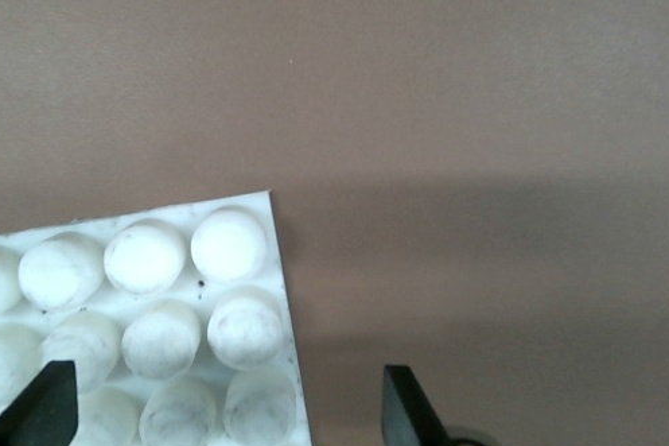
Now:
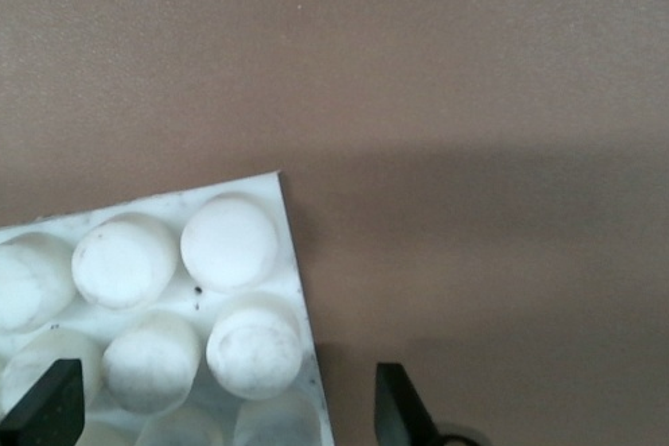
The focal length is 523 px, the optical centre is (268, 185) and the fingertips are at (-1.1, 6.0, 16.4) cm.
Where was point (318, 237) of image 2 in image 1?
[299, 244]
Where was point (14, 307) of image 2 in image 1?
[56, 290]
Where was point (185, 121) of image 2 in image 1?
[196, 148]
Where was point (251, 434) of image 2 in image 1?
[239, 398]
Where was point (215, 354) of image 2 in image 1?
[214, 332]
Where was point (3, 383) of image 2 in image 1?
[43, 350]
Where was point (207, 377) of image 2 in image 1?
[206, 352]
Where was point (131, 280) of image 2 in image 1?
[150, 272]
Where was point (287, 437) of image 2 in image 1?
[268, 401]
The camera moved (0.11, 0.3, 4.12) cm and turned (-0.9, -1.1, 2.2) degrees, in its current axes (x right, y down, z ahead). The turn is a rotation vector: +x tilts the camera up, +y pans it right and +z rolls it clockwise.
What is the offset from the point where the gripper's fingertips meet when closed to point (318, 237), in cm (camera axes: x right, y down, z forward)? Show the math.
Same point in image 1: (299, 244)
Lens distortion: small
Corrected for the turn = (299, 244) rotated by (0.9, 1.1, -2.2) degrees = (311, 234)
Parallax in x = 311 - 318 = -7 px, too small to triangulate
Estimated depth ≈ 16.5 cm
Right of the camera = (x - centre x) · depth / focal length = (318 - 268) · 16.5 / 523 = 1.6 cm
Down from the camera = (y - centre y) · depth / focal length = (237 - 185) · 16.5 / 523 = 1.6 cm
From the fingertips = (right, down, depth) - fingertips = (1.6, 1.6, 16.5) - (-1.1, 6.0, 16.4) = (2.7, -4.4, 0.1) cm
Between the fingers? no
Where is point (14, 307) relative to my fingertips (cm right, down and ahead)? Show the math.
Same point in image 1: (56, 290)
Lens distortion: small
Corrected for the turn = (56, 290) rotated by (0.9, 1.1, -2.2) degrees = (72, 289)
Parallax in x = 72 - 14 = 58 px
Pixels from centre = 72 - 268 = -196 px
Depth = (focal length · move right - pixels from centre · move ahead) / parallax = (523 · 0.11 - (-196) · 4.12) / 58 = (57.53 - (-807.52)) / 58 = 865.05 / 58 = 14.9 cm
Right of the camera = (x - centre x) · depth / focal length = (14 - 268) · 14.9 / 523 = -7.2 cm
Down from the camera = (y - centre y) · depth / focal length = (307 - 185) · 14.9 / 523 = 3.5 cm
From the fingertips = (right, down, depth) - fingertips = (-7.2, 3.5, 14.9) - (-1.1, 6.0, 16.4) = (-6.1, -2.5, -1.5) cm
Between the fingers? no
